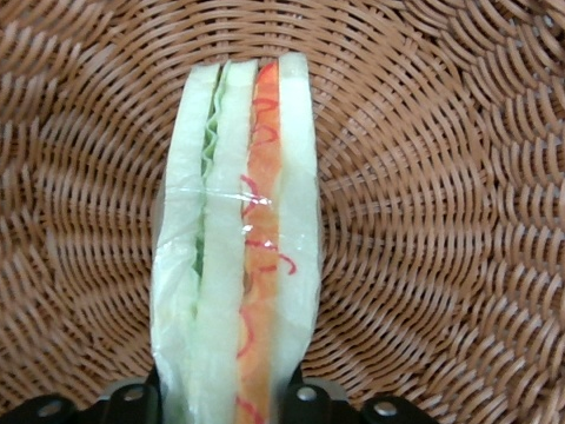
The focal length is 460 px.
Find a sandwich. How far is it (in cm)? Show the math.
Location: (236, 276)
Opposite edges: (152, 270), (320, 270)
Size in pixels = 320 − 152 = 168 px
True size ≈ 4.9 cm
Distance = focal length × true size / size in pixels = 460 × 4.9 / 168 = 13.4 cm
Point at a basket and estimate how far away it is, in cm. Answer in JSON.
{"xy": [453, 218], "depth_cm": 20.6}
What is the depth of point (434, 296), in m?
0.21
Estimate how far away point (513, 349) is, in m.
0.20
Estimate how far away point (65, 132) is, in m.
0.21
